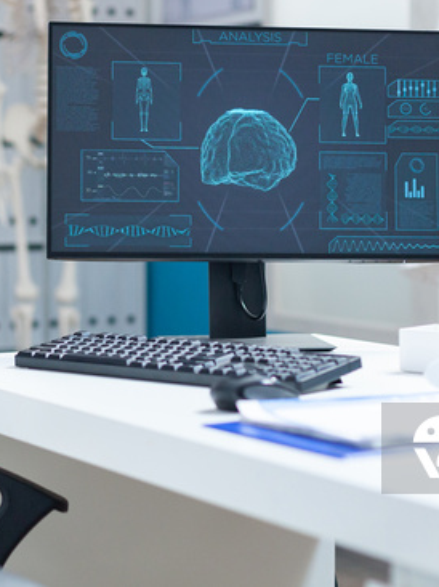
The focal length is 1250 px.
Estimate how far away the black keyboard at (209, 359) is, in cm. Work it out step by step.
Opposite edges: (28, 348), (344, 376)
Actual span: about 36.5 cm
Apparent span = sqrt((344 - 28)^2 + (376 - 348)^2) = 317 px
Distance = focal length * actual span / apparent span = 1250 * 36.5 / 317 = 143.9 cm
